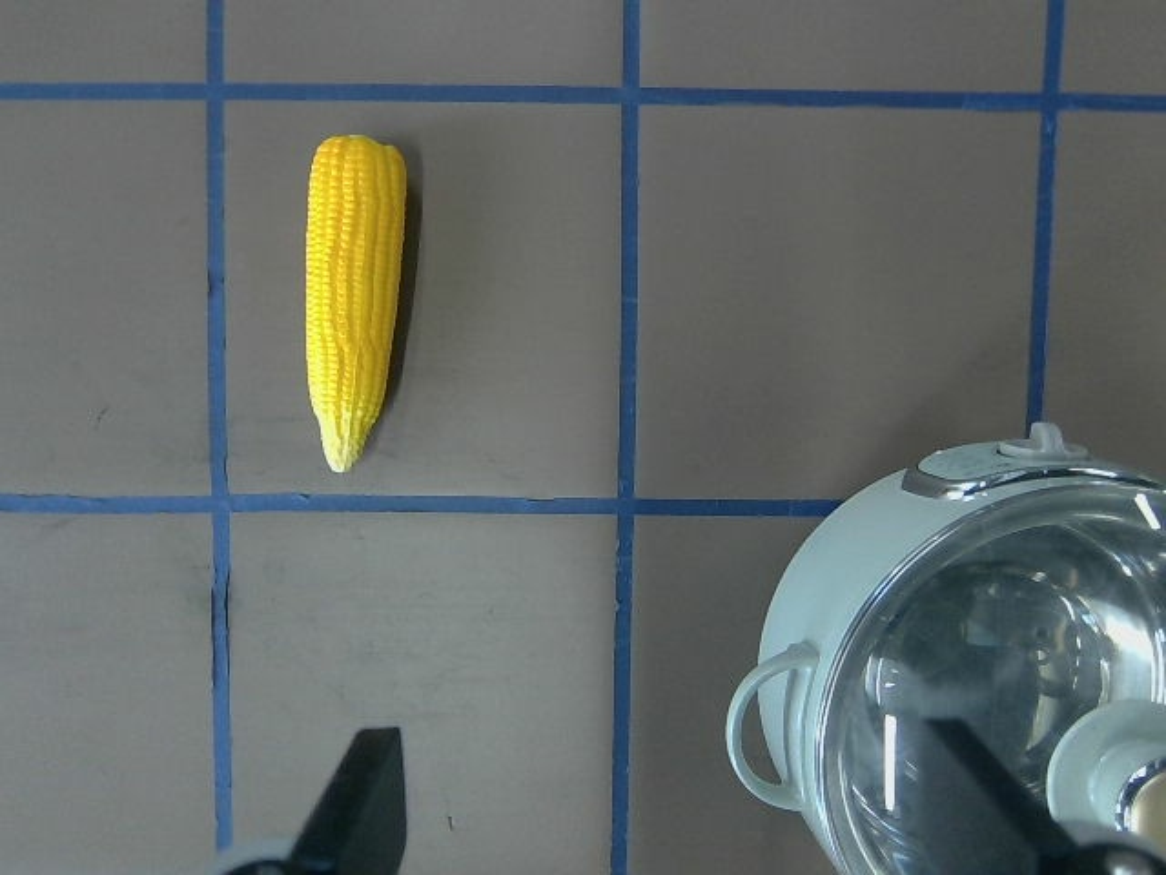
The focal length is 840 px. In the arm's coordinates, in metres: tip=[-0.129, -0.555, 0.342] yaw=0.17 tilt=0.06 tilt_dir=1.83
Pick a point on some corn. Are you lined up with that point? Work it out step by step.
Corn: at (357, 174)
Where the gripper would land: (612, 511)
Error right in the picture ≈ -0.133 m
Error up in the picture ≈ 0.187 m
Picture right, in the arm's axes = (cos(yaw), sin(yaw)) = (cos(0.17), sin(0.17)) = (0.986, 0.169)
Picture up, in the arm's axes = (-sin(yaw), cos(yaw)) = (-0.169, 0.986)
Move = error right × picture right + error up × picture up = -0.133 × (0.986, 0.169) + 0.187 × (-0.169, 0.986) = (-0.163, 0.162) m
Target = tip + move = (-0.129, -0.555) + (-0.163, 0.162) = (-0.292, -0.393) m
Length of the move = √((-0.163)² + 0.162²) = 0.230 m
Lined up (within 0.02 m)? 0.230 ≥ 0.02, so no
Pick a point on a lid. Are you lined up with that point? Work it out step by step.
Lid: at (1022, 620)
Where the gripper would land: (612, 511)
Error right in the picture ≈ 0.219 m
Error up in the picture ≈ -0.056 m
Picture right, in the arm's axes = (cos(yaw), sin(yaw)) = (cos(0.17), sin(0.17)) = (0.986, 0.169)
Picture up, in the arm's axes = (-sin(yaw), cos(yaw)) = (-0.169, 0.986)
Move = error right × picture right + error up × picture up = 0.219 × (0.986, 0.169) + (-0.056) × (-0.169, 0.986) = (0.225, -0.018) m
Target = tip + move = (-0.129, -0.555) + (0.225, -0.018) = (0.096, -0.573) m
Length of the move = √(0.225² + (-0.018)²) = 0.226 m
Lined up (within 0.02 m)? 0.226 ≥ 0.02, so no
